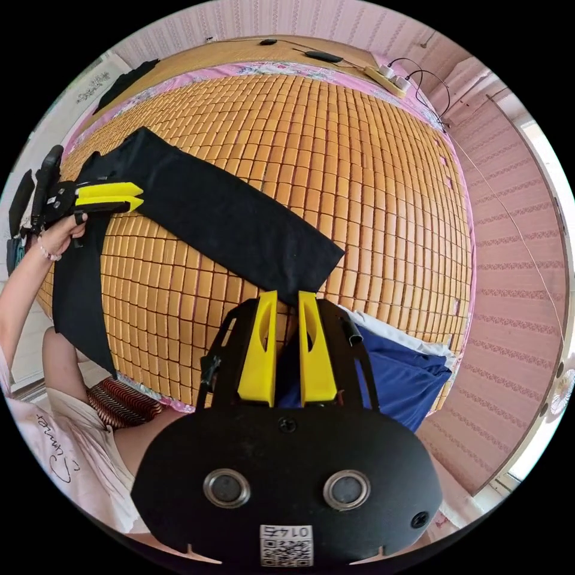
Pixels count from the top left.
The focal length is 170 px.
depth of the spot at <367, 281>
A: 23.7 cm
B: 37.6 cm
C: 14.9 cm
A

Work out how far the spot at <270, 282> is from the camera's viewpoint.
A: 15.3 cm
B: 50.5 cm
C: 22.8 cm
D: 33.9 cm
C

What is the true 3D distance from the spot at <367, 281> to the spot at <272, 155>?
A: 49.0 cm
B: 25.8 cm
B

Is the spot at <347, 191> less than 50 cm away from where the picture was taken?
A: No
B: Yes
B

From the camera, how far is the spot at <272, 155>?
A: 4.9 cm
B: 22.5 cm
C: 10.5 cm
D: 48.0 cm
B

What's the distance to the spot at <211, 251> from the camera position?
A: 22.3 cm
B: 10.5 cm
A

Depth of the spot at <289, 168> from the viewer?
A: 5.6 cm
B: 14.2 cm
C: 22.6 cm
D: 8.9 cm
C

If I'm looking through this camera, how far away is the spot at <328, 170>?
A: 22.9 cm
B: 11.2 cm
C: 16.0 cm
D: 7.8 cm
A

